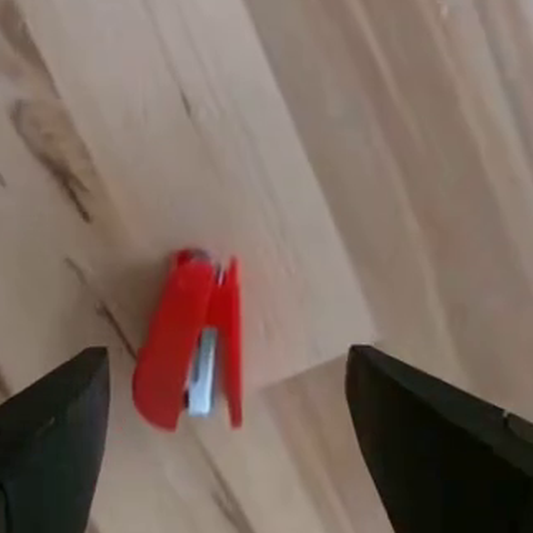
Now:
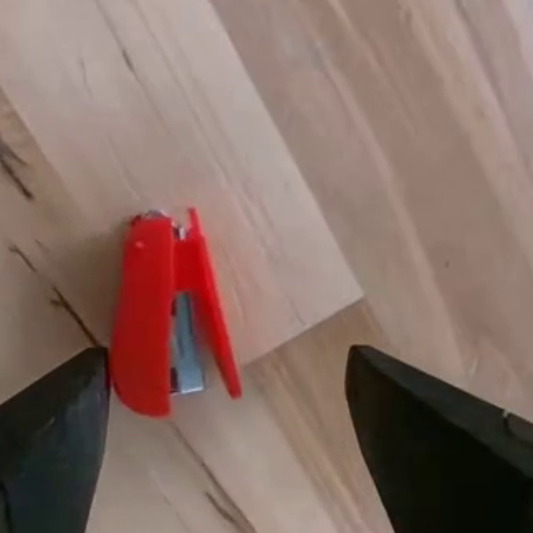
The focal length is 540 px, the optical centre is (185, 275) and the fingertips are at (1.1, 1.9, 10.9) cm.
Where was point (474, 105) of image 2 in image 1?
[507, 173]
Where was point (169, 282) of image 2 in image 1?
[202, 314]
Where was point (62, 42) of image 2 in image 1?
[129, 84]
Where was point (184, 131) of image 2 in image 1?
[231, 175]
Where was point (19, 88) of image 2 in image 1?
[87, 123]
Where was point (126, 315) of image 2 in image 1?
[157, 335]
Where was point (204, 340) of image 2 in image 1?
[223, 371]
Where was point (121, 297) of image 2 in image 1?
[157, 319]
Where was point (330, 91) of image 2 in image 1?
[370, 152]
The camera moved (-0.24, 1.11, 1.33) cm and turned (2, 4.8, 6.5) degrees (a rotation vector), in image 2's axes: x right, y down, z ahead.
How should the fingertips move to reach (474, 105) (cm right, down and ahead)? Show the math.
Same point in image 1: (507, 173)
Lens distortion: small
Without the rotation = (507, 173) rotated by (-2, -4.8, -6.5) degrees = (435, 165)
Parallax in y = 165 − 105 = 60 px
Pixels from centre = 165 − 275 = -110 px
Depth = (focal length × move down − pixels from centre × move ahead) / parallax = (540 × 1.11 − (-110) × 1.33) / 60 = (599.4 − (-146.3)) / 60 = 745.7 / 60 = 12.4 cm
Right of the camera = (x − centre x) × depth / focal length = (474 − 185) × 12.4 / 540 = 6.6 cm
Down from the camera = (y − centre y) × depth / focal length = (105 − 275) × 12.4 / 540 = -3.9 cm
Offset = (right, down, depth) − fingertips = (6.6, -3.9, 12.4) − (1.1, 1.9, 10.9) = (5.5, -5.8, 1.5) cm
Would the fingertips close on that exact spot? no
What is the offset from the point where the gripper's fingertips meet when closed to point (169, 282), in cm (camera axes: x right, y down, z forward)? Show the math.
Same point in image 1: (202, 314)
Lens distortion: small
Without the rotation = (202, 314) rotated by (-2, -4.8, -6.5) degrees = (162, 333)
Parallax in y = 333 − 282 = 51 px
Pixels from centre = 333 − 275 = 58 px
Depth = (focal length × move down − pixels from centre × move ahead) / parallax = (540 × 1.11 − 58 × 1.33) / 51 = (599.4 − 77.14) / 51 = 522.26 / 51 = 10.2 cm
Right of the camera = (x − centre x) × depth / focal length = (169 − 185) × 10.2 / 540 = -0.3 cm
Down from the camera = (y − centre y) × depth / focal length = (282 − 275) × 10.2 / 540 = 0.1 cm
Offset = (right, down, depth) − fingertips = (-0.3, 0.1, 10.2) − (1.1, 1.9, 10.9) = (-1.4, -1.8, -0.7) cm
Would the fingertips close on that exact spot? no
